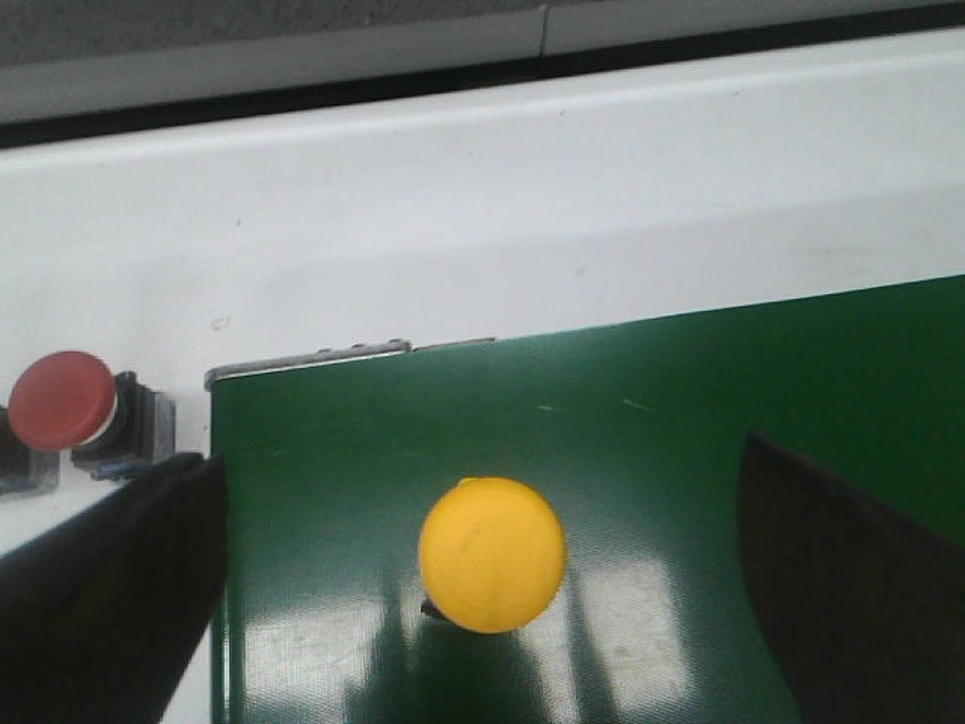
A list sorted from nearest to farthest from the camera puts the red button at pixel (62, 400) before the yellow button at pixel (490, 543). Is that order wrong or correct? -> wrong
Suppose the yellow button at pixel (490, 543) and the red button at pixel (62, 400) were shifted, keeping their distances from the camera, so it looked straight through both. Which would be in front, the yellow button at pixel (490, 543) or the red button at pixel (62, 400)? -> the yellow button
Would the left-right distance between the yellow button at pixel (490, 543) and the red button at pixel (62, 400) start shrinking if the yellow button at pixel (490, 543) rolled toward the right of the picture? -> no
